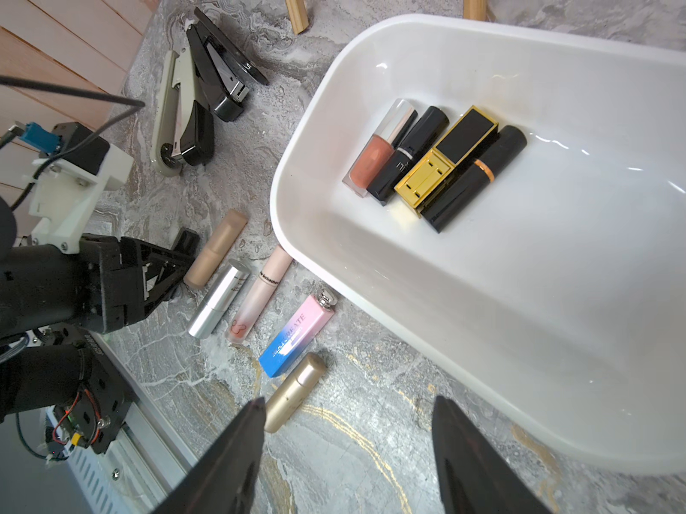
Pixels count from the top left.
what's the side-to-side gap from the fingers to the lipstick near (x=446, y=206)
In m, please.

Best guess: 0.063 m right.

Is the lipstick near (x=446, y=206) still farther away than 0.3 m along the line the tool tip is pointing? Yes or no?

no

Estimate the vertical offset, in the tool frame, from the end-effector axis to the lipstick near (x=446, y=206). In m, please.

Just 0.027 m up.

